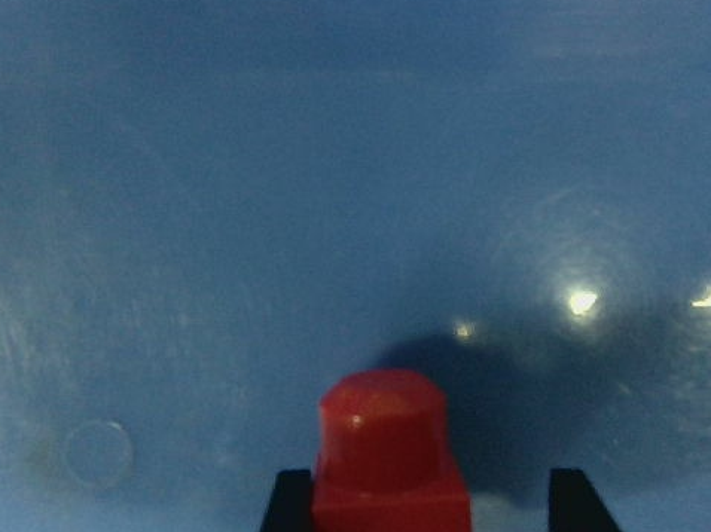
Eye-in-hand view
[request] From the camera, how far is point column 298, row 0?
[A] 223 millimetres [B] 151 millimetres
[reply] [B] 151 millimetres
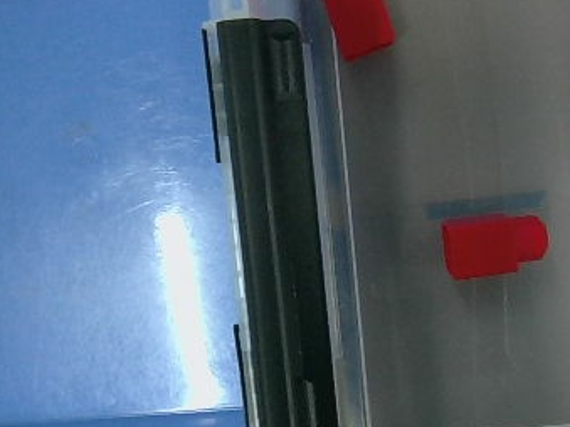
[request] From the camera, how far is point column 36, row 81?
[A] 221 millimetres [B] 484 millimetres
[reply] [B] 484 millimetres
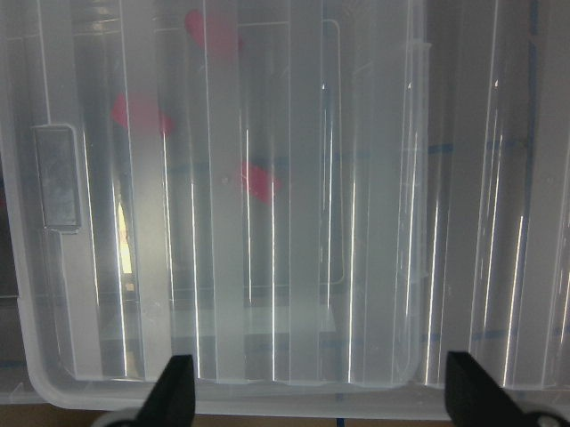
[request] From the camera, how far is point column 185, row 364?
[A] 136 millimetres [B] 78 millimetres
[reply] [A] 136 millimetres
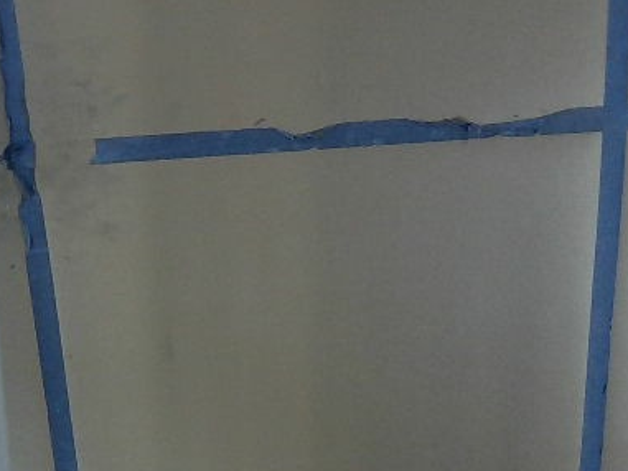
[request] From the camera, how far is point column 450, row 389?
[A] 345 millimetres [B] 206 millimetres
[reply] [A] 345 millimetres
